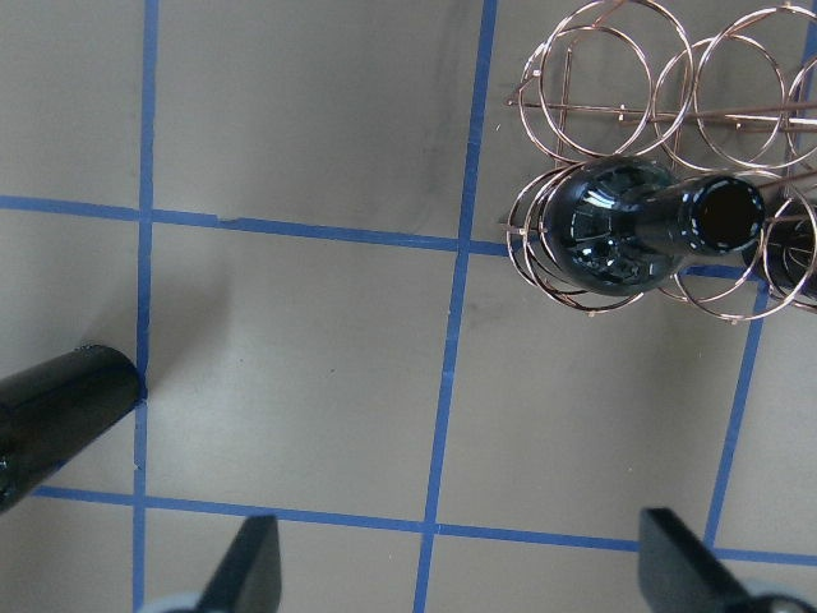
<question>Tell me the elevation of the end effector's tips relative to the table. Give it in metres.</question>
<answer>0.310</answer>
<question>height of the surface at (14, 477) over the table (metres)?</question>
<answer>0.157</answer>
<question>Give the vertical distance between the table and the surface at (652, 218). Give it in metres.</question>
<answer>0.221</answer>
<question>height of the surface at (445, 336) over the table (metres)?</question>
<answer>0.000</answer>
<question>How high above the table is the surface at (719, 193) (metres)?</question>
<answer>0.252</answer>
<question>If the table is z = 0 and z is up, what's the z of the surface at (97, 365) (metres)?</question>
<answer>0.040</answer>
